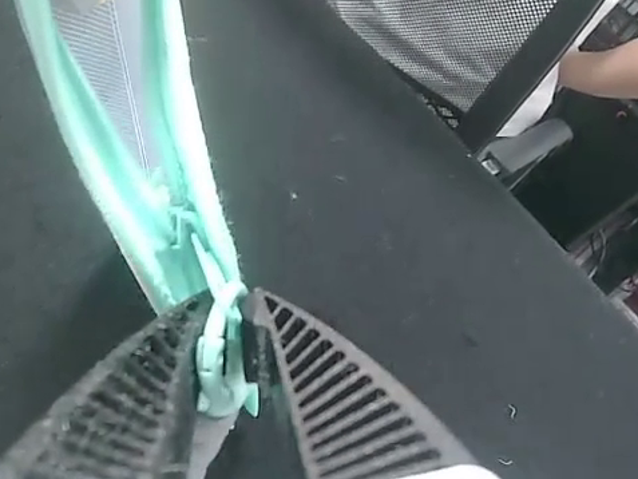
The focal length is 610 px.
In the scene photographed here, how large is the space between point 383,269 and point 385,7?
40.4 centimetres

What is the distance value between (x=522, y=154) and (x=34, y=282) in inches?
25.88

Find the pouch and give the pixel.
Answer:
(121, 60)

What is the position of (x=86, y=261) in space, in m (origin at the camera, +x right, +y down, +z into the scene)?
(-0.122, 0.012, 0.314)

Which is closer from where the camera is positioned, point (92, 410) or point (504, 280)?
point (92, 410)

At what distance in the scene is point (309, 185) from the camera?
1.371 ft

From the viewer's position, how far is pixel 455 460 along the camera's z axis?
8.7 cm

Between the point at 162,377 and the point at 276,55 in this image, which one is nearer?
the point at 162,377

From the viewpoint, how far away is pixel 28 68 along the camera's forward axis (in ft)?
1.22

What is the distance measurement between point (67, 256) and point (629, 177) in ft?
4.83

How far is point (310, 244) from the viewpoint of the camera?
0.39 metres

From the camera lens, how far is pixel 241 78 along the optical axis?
45.3 centimetres

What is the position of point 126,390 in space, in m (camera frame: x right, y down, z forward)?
(-0.031, 0.024, 0.097)

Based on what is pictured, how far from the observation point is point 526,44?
58.2 cm

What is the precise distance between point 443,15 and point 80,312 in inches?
19.65

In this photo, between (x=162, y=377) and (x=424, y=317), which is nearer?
(x=162, y=377)

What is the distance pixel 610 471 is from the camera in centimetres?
38.4

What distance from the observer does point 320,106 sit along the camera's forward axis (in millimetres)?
472
